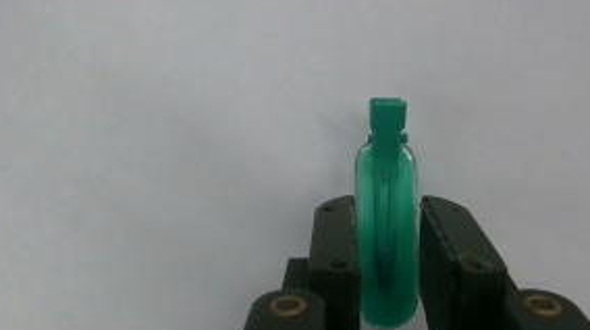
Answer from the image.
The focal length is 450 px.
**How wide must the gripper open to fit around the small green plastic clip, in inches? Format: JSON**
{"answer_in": 0.5}

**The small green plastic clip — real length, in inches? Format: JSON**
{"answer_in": 1.8}

